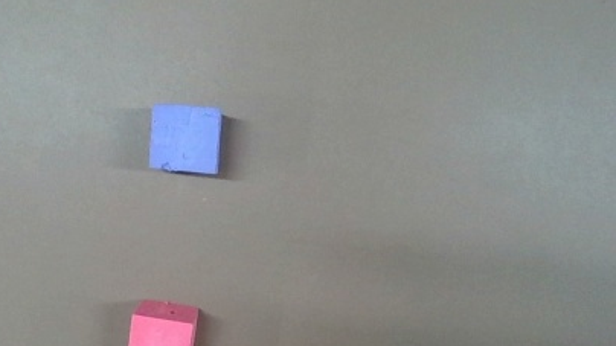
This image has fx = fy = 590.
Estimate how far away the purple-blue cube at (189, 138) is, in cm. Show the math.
Real size ≈ 6.1 cm
Endpoints: (152, 136), (219, 141)
Apparent size = √((219 − 152)² + (141 − 136)²) = 67 px
Distance from the camera = focal length × real size / apparent size = 590 × 6.1 / 67 = 53.7 cm
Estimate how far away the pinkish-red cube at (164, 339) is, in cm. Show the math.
Real size ≈ 6.2 cm
Endpoints: (129, 334), (192, 344)
Apparent size = √((192 − 129)² + (344 − 334)²) = 64 px
Distance from the camera = focal length × real size / apparent size = 590 × 6.2 / 64 = 57.2 cm
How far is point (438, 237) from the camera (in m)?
0.605
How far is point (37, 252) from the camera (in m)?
0.615
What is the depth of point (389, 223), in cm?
60.4
